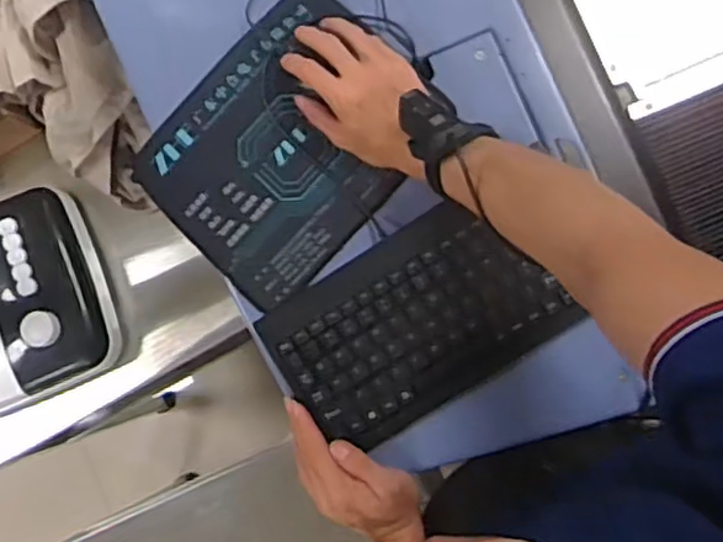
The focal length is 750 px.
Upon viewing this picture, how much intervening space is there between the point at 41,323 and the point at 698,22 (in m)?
0.804

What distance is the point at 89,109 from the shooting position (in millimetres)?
890

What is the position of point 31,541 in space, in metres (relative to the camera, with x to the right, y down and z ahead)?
(-0.920, 0.754, 2.080)

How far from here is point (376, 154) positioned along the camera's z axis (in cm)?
64.9

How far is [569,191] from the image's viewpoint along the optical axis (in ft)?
1.476

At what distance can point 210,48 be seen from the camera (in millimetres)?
712

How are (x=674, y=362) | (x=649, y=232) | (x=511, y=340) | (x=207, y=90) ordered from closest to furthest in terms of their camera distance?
(x=674, y=362), (x=649, y=232), (x=511, y=340), (x=207, y=90)

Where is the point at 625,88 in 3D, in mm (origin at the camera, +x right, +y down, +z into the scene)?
(228, -158, 645)

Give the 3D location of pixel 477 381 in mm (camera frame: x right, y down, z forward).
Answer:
(99, 94, 636)

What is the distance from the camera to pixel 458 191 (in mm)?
585

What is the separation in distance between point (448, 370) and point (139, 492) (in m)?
1.214

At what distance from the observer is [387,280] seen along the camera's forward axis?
0.649 meters

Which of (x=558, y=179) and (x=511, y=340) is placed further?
(x=511, y=340)

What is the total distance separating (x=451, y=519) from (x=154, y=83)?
490 mm

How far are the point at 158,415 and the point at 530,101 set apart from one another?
1.255 metres

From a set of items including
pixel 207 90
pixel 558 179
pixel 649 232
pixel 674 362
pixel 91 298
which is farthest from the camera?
pixel 91 298

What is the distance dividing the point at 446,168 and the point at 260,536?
1.983 ft

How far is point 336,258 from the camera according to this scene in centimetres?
67.9

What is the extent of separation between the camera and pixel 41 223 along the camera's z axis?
37.68 inches

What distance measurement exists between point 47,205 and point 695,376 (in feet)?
2.807

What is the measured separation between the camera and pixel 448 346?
0.640 meters

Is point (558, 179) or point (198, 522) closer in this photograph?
point (558, 179)
